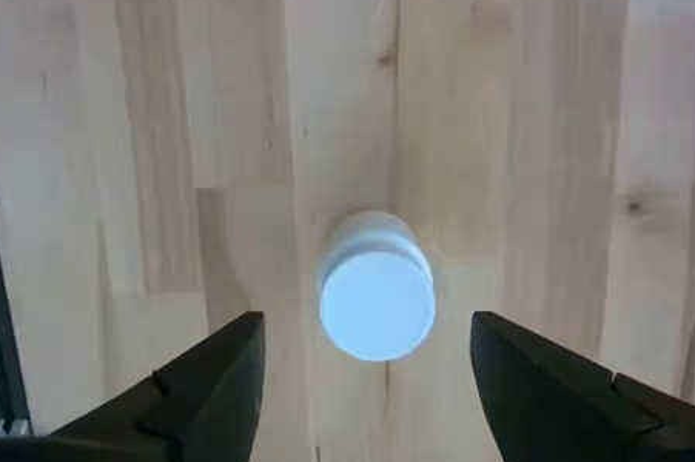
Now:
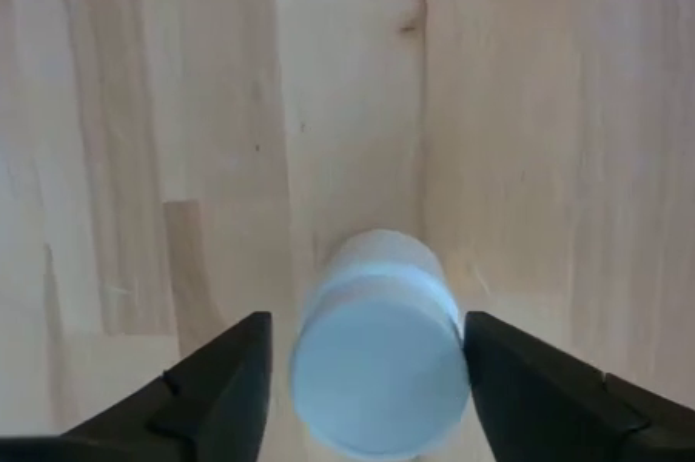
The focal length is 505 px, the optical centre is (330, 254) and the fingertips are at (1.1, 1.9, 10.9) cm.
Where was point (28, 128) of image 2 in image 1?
[86, 127]
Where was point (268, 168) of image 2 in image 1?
[279, 161]
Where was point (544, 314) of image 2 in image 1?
[484, 275]
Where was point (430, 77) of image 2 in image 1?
[401, 97]
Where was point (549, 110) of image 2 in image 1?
[488, 123]
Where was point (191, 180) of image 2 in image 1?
[218, 170]
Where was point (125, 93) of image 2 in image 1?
[166, 99]
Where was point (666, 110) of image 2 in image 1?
[569, 124]
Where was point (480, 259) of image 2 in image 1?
[439, 232]
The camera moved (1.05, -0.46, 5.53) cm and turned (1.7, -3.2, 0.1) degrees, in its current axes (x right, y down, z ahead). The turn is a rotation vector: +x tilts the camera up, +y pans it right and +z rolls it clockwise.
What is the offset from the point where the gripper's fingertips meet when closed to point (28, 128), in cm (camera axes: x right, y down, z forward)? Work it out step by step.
Same point in image 1: (86, 127)
Lens distortion: small
Corrected for the turn = (86, 127) rotated by (-1.7, 3.2, -0.1) degrees = (121, 146)
Parallax in x = 121 - 28 = 93 px
Pixels from centre = 121 - 330 = -209 px
Depth = (focal length · move right - pixels from centre · move ahead) / parallax = (505 · 1.05 - (-209) · 5.53) / 93 = (530.25 - (-1155.77)) / 93 = 1686.02 / 93 = 18.1 cm
Right of the camera = (x - centre x) · depth / focal length = (28 - 330) · 18.1 / 505 = -10.8 cm
Down from the camera = (y - centre y) · depth / focal length = (128 - 254) · 18.1 / 505 = -4.5 cm
Offset = (right, down, depth) - fingertips = (-10.8, -4.5, 18.1) - (1.1, 1.9, 10.9) = (-11.9, -6.4, 7.2) cm
Between the fingers? no
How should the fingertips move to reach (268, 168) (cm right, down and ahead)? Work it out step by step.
Same point in image 1: (279, 161)
Lens distortion: small
Corrected for the turn = (279, 161) rotated by (-1.7, 3.2, -0.1) degrees = (307, 177)
Parallax in x = 307 - 268 = 39 px
Pixels from centre = 307 - 330 = -23 px
Depth = (focal length · move right - pixels from centre · move ahead) / parallax = (505 · 1.05 - (-23) · 5.53) / 39 = (530.25 - (-127.19)) / 39 = 657.44 / 39 = 16.9 cm
Right of the camera = (x - centre x) · depth / focal length = (268 - 330) · 16.9 / 505 = -2.1 cm
Down from the camera = (y - centre y) · depth / focal length = (168 - 254) · 16.9 / 505 = -2.9 cm
Offset = (right, down, depth) - fingertips = (-2.1, -2.9, 16.9) - (1.1, 1.9, 10.9) = (-3.2, -4.8, 6.0) cm
Between the fingers? no
